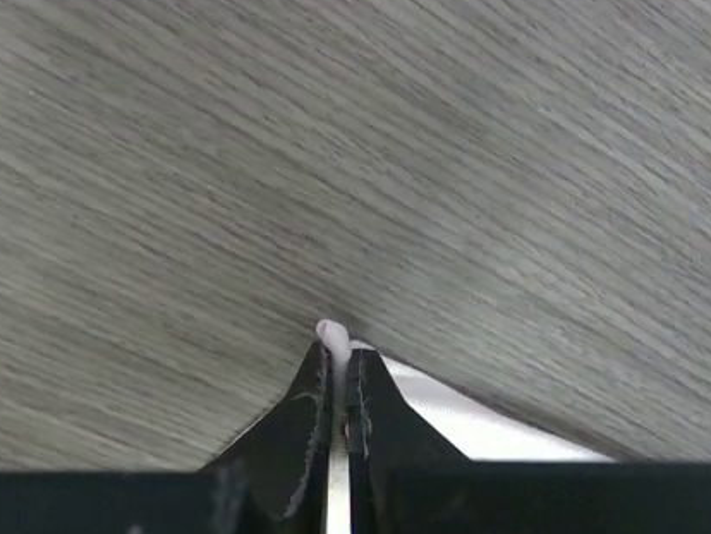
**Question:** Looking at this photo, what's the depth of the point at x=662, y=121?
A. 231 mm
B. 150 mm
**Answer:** B.

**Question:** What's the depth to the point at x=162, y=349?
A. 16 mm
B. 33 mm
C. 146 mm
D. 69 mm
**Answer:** C.

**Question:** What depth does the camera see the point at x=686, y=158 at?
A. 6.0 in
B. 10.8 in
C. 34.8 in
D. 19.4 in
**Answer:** A.

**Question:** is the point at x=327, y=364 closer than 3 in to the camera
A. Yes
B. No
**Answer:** B.

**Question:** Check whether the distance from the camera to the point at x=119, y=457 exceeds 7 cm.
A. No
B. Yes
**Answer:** B.

